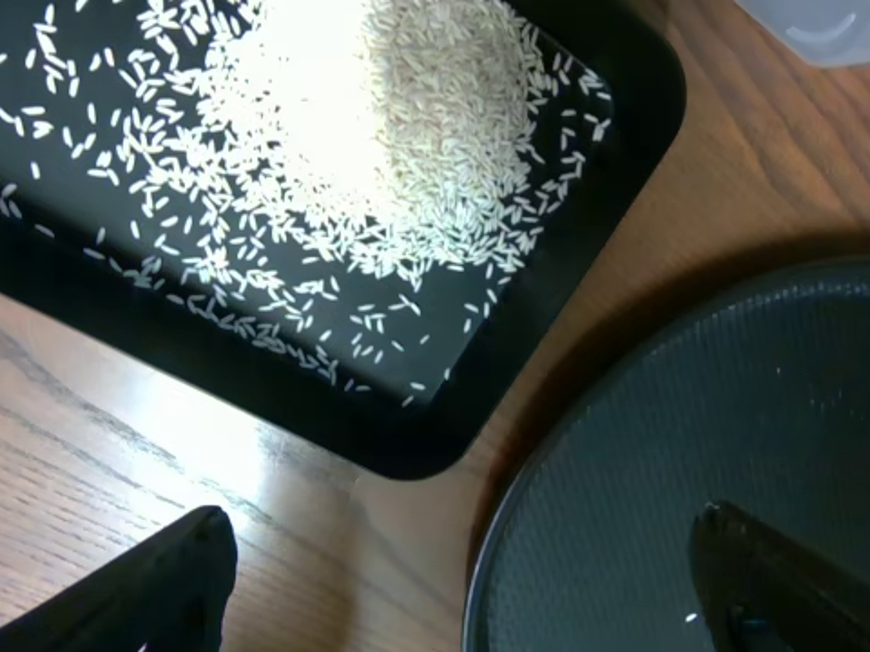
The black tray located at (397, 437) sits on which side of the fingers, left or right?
left

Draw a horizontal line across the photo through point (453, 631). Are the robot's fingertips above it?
yes

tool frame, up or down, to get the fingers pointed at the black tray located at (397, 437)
down

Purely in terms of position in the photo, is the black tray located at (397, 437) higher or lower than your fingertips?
higher

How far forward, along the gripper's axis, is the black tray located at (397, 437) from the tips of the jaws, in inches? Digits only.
5.2

